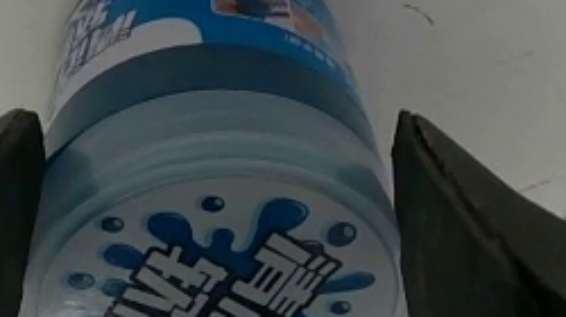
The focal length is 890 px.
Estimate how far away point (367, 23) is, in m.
0.199
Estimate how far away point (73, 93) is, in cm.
15.6
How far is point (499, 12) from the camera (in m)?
0.200
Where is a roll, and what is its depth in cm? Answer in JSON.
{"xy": [211, 259], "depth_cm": 13.8}
